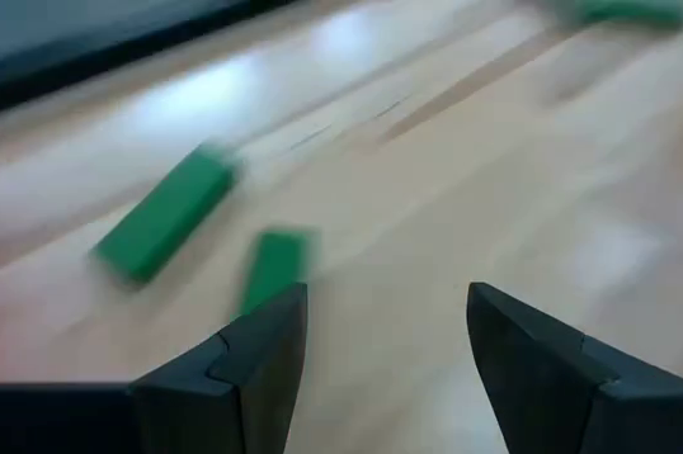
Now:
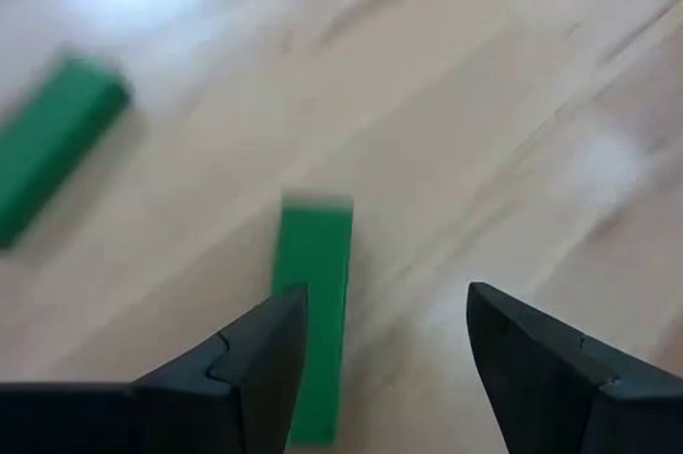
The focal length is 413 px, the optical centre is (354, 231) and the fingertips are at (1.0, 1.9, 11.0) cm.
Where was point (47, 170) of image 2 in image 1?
[180, 228]
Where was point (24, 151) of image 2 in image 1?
[167, 213]
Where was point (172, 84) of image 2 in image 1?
[272, 171]
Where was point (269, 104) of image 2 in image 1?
[343, 188]
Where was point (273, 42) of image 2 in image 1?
[351, 140]
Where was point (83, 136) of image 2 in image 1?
[204, 206]
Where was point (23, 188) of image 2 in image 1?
[165, 239]
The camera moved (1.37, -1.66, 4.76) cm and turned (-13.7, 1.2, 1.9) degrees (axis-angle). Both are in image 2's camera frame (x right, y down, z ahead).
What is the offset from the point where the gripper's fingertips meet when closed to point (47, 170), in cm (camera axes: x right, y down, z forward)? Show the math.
Match in image 1: (180, 228)
Lens distortion: small
Without the rotation = (180, 228) rotated by (13.7, -1.2, -1.9) degrees = (163, 133)
Disparity in x = 163 − 47 = 116 px
Pixels from centre = 163 − 354 = -191 px
Depth = (focal length × move right − pixels from centre × move ahead) ÷ disparity = (413 × 1.37 − (-191) × 4.76) ÷ 116 = (565.81 − (-909.16)) ÷ 116 = 1474.97 ÷ 116 = 12.7 cm
Right of the camera = (x − centre x) × depth ÷ focal length = (47 − 354) × 12.7 ÷ 413 = -9.4 cm
Down from the camera = (y − centre y) × depth ÷ focal length = (170 − 231) × 12.7 ÷ 413 = -1.9 cm
Offset = (right, down, depth) − fingertips = (-9.4, -1.9, 12.7) − (1.0, 1.9, 11.0) = (-10.4, -3.8, 1.7) cm
Between the fingers? no
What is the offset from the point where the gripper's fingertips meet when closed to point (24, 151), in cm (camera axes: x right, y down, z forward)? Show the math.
Match in image 1: (167, 213)
Lens distortion: small
Without the rotation = (167, 213) rotated by (13.7, -1.2, -1.9) degrees = (147, 117)
Disparity in x = 147 − 24 = 123 px
Pixels from centre = 147 − 354 = -207 px
Depth = (focal length × move right − pixels from centre × move ahead) ÷ disparity = (413 × 1.37 − (-207) × 4.76) ÷ 123 = (565.81 − (-985.32)) ÷ 123 = 1551.13 ÷ 123 = 12.6 cm
Right of the camera = (x − centre x) × depth ÷ focal length = (24 − 354) × 12.6 ÷ 413 = -10.1 cm
Down from the camera = (y − centre y) × depth ÷ focal length = (151 − 231) × 12.6 ÷ 413 = -2.4 cm
Offset = (right, down, depth) − fingertips = (-10.1, -2.4, 12.6) − (1.0, 1.9, 11.0) = (-11.1, -4.3, 1.6) cm
Between the fingers? no
